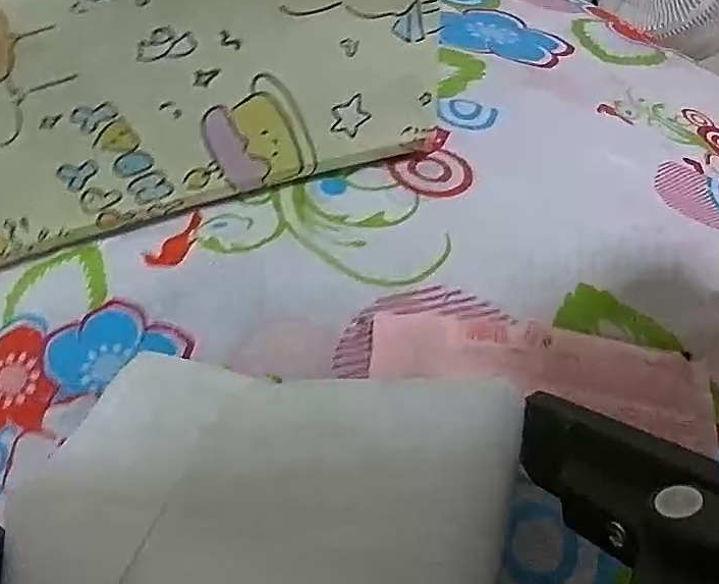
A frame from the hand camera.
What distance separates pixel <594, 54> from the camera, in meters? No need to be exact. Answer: 0.31 m.
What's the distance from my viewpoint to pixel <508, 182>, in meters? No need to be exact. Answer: I'd say 0.22 m.
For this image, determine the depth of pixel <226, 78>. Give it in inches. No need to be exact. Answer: Roughly 7 in from the viewpoint.
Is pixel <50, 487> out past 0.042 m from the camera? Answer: yes
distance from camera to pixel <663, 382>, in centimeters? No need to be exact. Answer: I'd estimate 15 cm.
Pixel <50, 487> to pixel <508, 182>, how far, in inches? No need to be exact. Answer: 7 in
